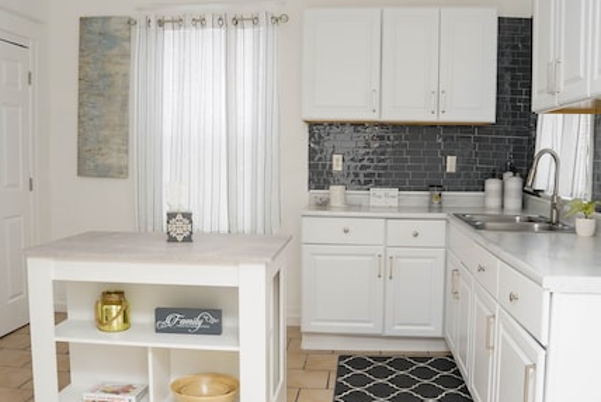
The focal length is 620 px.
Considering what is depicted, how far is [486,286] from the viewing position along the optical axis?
2801mm

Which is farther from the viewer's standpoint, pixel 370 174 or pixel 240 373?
pixel 370 174

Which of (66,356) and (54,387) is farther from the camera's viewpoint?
(66,356)

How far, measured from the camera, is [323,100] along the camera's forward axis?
419 centimetres

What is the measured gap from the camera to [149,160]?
4.68 meters

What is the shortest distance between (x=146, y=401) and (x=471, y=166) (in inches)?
112

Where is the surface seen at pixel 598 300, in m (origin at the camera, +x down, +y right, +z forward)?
(0.30, 0.91, 1.93)

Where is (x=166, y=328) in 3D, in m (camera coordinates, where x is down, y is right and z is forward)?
(0.53, -0.56, 2.57)

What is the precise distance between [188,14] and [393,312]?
2.60m

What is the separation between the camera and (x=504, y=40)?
4.39 meters

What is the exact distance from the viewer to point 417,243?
3.97 meters

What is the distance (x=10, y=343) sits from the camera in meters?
4.14

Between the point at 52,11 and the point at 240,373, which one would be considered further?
the point at 52,11

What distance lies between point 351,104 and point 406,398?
192 cm

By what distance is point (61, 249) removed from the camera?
2.58 metres

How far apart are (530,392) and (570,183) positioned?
1.82m

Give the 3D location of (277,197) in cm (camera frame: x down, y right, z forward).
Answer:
(-2, -17, 457)

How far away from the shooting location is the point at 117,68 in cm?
474

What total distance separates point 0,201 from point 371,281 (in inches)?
101

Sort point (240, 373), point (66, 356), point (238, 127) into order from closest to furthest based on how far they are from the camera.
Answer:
point (240, 373), point (66, 356), point (238, 127)

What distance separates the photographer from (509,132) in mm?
4438

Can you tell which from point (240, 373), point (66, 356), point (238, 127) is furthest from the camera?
point (238, 127)

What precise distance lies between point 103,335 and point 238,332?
1.83ft
